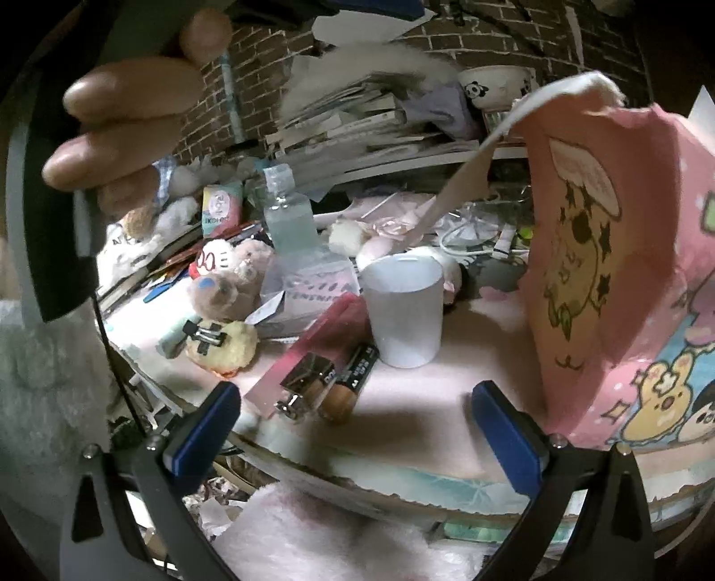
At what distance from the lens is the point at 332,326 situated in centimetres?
16.3

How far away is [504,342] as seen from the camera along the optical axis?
14.6 centimetres

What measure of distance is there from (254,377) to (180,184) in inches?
15.08

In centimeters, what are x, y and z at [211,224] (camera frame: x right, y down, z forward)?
(-23.7, -12.8, 38.8)

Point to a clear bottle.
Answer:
(288, 224)

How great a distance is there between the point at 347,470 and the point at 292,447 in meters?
0.031

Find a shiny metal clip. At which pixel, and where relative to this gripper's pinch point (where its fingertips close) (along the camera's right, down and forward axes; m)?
(304, 385), offset (-0.028, 0.005, 0.003)

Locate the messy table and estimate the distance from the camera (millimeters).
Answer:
(447,402), 124 millimeters

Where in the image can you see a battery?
(350, 381)

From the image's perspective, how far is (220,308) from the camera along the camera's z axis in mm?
193

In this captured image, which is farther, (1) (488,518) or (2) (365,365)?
(2) (365,365)

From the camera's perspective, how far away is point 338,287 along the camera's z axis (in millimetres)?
230

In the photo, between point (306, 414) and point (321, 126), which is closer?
point (306, 414)

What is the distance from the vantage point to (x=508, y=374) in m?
0.128

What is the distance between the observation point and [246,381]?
0.516ft

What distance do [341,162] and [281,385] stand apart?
31.6 centimetres

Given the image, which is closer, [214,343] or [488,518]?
[488,518]

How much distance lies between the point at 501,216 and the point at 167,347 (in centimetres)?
37.6

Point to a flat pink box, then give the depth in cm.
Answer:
[312,340], 15.4 cm

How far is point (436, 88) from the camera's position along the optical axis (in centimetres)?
29.7

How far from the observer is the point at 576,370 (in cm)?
8.0

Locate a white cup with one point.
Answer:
(404, 312)

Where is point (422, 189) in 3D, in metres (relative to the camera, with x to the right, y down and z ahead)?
(0.095, -0.163, 0.362)
